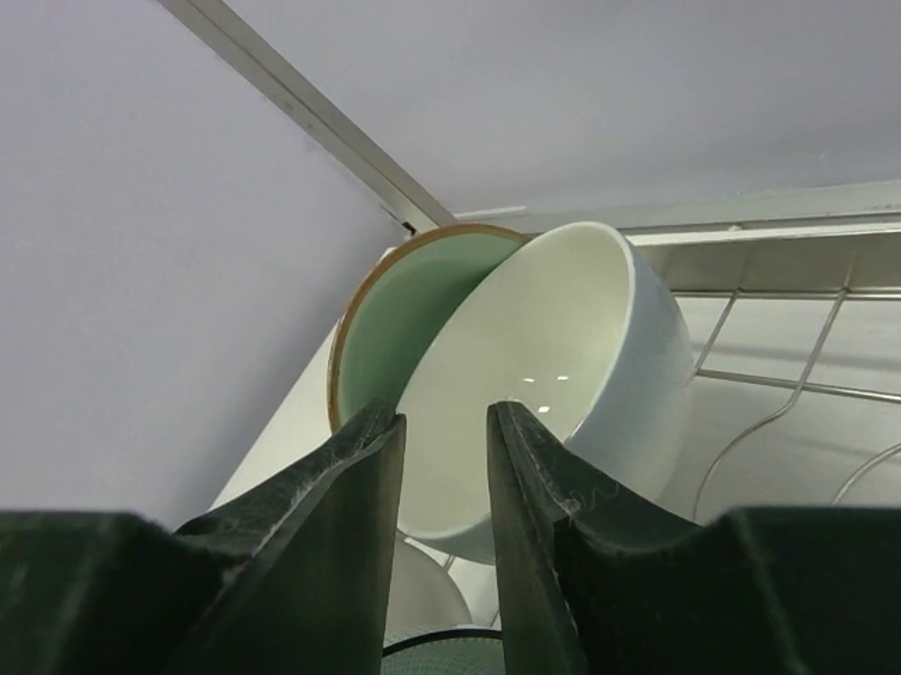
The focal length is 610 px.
**Along the gripper's forward direction, how far do the fingertips have left to the white bowl at [562, 338]?**
2.5 in

**You're trying to reach the white bowl at [562, 338]. Move left or right?**
right

